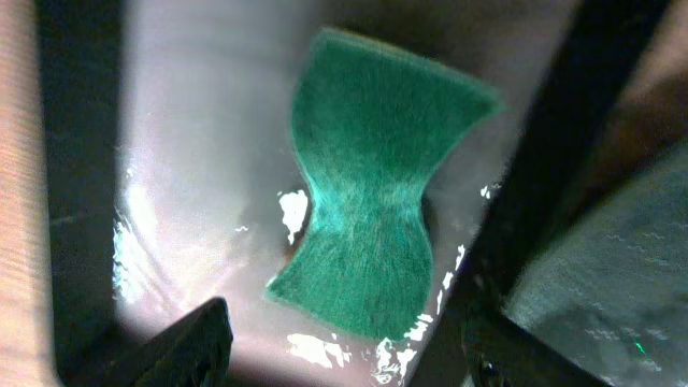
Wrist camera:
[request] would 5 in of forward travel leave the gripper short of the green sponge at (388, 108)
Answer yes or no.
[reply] no
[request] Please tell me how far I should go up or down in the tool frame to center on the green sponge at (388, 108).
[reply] up: 1.8 in
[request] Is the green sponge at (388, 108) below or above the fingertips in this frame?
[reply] above
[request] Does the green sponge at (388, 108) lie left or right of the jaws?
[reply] right
